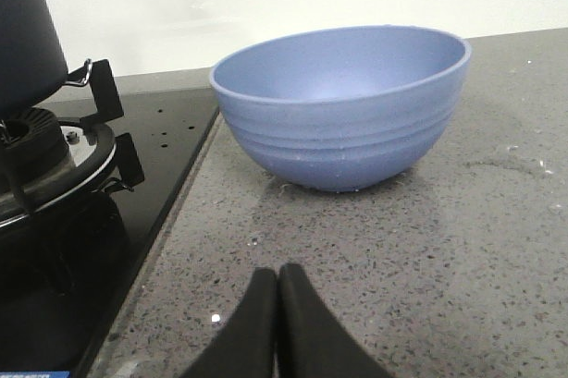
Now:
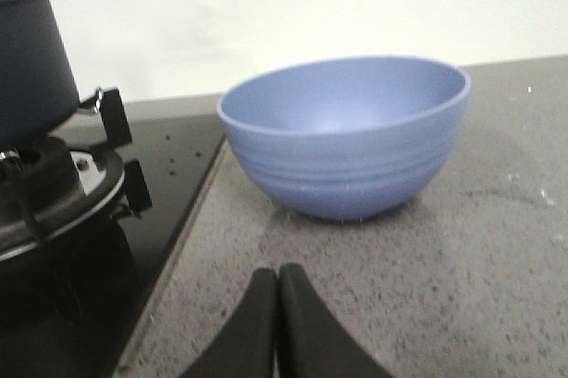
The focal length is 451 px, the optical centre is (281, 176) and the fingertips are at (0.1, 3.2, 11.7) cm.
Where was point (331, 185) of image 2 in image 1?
[326, 154]
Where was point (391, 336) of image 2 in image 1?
[386, 303]
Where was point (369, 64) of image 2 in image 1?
[367, 33]
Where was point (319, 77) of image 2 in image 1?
[316, 47]
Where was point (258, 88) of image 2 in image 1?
[253, 58]
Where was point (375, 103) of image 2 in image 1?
[373, 71]
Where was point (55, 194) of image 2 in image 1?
[44, 167]
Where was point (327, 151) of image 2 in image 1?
[322, 119]
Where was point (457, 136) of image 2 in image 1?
[455, 107]
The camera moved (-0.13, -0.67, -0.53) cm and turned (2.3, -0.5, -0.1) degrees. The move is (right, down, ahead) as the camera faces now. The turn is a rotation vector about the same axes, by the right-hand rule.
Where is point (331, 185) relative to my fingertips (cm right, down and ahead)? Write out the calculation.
Same point in image 1: (326, 154)
Lens distortion: small
With the camera's turn undone = (326, 154) rotated by (-2.3, 0.5, 0.1) degrees = (330, 172)
Parallax in y = 172 - 185 = -13 px
Pixels from centre = 172 - 176 = -4 px
Depth = (focal length * move down - pixels from centre * move ahead) / parallax = (451 * (-0.67) - (-4) * (-0.53)) / (-13) = (-302.17 - 2.12) / (-13) = -304.29 / (-13) = 23.4 cm
Right of the camera = (x - centre x) * depth / focal length = (331 - 281) * 23.4 / 451 = 2.6 cm
Down from the camera = (y - centre y) * depth / focal length = (185 - 176) * 23.4 / 451 = 0.5 cm
From the fingertips = (right, down, depth) - fingertips = (2.6, 0.5, 23.4) - (0.1, 3.2, 11.7) = (2.5, -2.7, 11.7) cm
Would the fingertips close on that exact spot? no
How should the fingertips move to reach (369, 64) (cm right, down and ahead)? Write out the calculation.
Same point in image 1: (367, 33)
Lens distortion: small, but the point shifts too little to triangulate reliably
Estimated depth: about 33.8 cm
Right of the camera = (x - centre x) * depth / focal length = (369 - 281) * 33.8 / 451 = 6.6 cm
Down from the camera = (y - centre y) * depth / focal length = (64 - 176) * 33.8 / 451 = -8.4 cm
From the fingertips = (right, down, depth) - fingertips = (6.6, -8.4, 33.8) - (0.1, 3.2, 11.7) = (6.5, -11.6, 22.1) cm
Would the fingertips close on that exact spot? no
